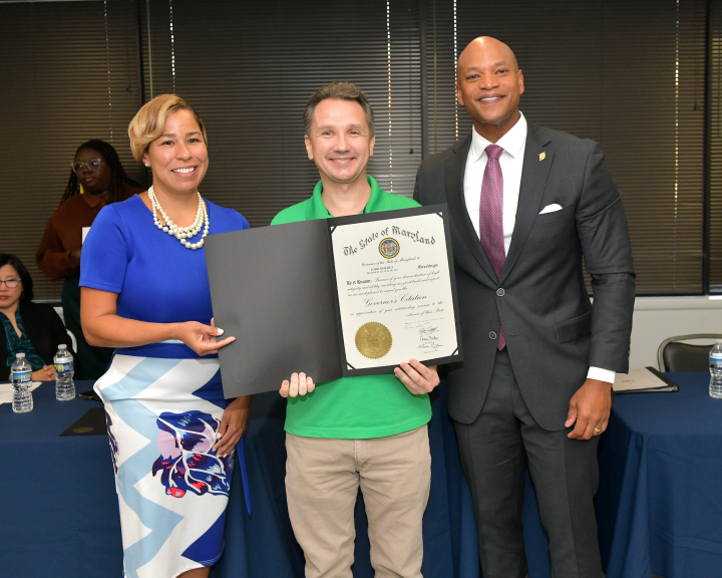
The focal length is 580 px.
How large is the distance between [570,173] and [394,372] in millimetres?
726

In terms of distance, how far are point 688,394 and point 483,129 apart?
4.35ft

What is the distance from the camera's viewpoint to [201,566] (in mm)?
1584

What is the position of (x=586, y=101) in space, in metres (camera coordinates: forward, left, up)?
(4.26, -1.66, 1.38)

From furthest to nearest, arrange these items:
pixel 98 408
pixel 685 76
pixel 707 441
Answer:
pixel 685 76 → pixel 98 408 → pixel 707 441

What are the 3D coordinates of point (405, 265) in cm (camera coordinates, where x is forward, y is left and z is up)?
(147, -11, 6)

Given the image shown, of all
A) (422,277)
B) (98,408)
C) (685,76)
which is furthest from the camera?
(685,76)

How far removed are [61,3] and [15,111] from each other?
87cm

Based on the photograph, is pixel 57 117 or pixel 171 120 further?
pixel 57 117

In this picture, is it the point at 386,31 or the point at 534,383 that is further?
the point at 386,31

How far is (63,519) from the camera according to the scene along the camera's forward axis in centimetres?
184

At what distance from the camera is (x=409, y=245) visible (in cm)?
146

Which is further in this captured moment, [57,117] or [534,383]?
[57,117]

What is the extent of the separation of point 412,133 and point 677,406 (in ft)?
9.64

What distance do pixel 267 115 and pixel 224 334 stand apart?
326 centimetres

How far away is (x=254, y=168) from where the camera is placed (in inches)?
172

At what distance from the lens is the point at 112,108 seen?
4.33 m

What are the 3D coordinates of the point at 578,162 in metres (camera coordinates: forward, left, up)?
(1.59, -0.59, 0.35)

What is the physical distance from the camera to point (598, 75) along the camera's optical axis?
13.9 feet

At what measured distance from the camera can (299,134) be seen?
4.34 metres

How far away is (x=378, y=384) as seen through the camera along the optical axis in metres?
1.52

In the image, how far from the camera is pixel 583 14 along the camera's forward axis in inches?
166

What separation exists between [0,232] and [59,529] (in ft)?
10.9
